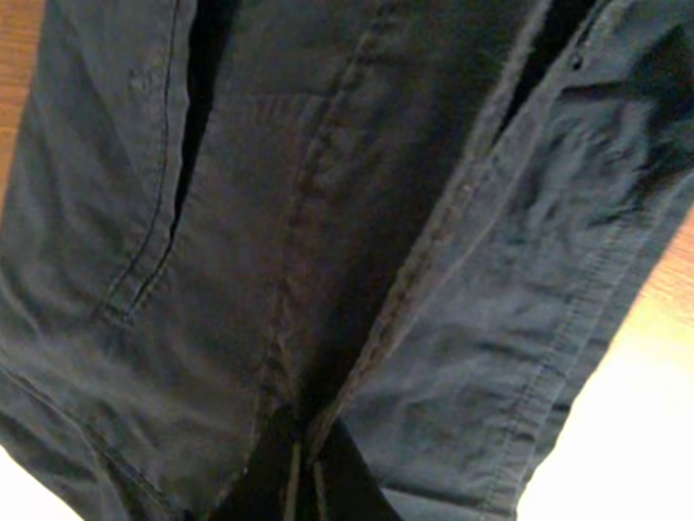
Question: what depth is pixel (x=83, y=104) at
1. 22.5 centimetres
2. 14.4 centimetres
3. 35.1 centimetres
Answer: 1

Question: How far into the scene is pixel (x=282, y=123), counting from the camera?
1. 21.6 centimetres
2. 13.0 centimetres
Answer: 1

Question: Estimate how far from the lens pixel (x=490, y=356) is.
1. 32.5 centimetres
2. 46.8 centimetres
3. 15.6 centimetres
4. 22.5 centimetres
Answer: 4

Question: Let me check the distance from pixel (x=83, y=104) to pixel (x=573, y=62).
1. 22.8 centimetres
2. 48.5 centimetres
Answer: 1

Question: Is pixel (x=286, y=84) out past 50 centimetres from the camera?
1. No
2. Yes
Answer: 1

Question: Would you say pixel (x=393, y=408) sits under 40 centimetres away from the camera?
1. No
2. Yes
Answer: 2

